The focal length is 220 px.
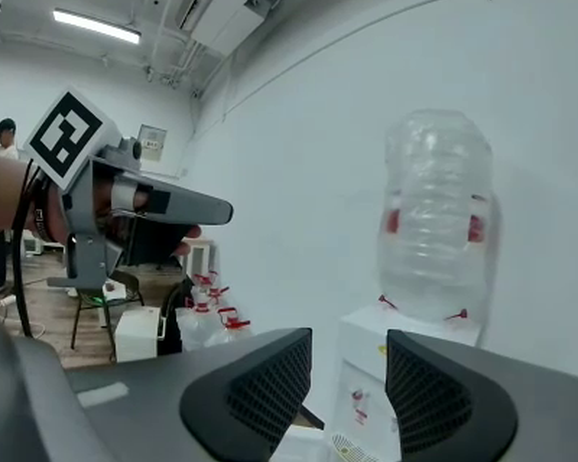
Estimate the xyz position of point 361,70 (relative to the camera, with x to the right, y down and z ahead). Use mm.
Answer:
(312, -770, 852)

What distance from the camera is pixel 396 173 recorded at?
449 millimetres

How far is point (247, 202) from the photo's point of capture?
5.275 ft

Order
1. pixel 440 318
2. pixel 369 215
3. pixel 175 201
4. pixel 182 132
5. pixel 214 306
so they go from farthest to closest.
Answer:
pixel 182 132, pixel 214 306, pixel 369 215, pixel 440 318, pixel 175 201

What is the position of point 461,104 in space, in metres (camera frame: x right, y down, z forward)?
(0.537, -0.417, 0.501)

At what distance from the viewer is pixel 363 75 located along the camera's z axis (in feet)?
2.761

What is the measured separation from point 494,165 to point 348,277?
0.648m

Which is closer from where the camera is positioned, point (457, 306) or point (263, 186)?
point (457, 306)

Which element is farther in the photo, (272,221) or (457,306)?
(272,221)

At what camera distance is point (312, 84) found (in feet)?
3.749

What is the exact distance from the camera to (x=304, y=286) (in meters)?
1.046

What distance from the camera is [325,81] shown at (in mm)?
1049

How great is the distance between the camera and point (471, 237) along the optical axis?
0.349 metres

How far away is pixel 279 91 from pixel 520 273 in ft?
5.612

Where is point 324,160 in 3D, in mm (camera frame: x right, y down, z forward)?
(159, -332, 997)

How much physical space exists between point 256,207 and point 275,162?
1.065 feet

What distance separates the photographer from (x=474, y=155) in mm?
346

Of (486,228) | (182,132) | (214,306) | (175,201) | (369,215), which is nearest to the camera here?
(175,201)

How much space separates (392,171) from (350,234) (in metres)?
0.408

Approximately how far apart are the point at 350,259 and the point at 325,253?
0.454 feet

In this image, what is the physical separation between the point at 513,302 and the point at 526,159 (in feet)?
1.310

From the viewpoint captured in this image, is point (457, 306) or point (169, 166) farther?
point (169, 166)

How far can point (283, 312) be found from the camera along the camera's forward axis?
116.3 centimetres
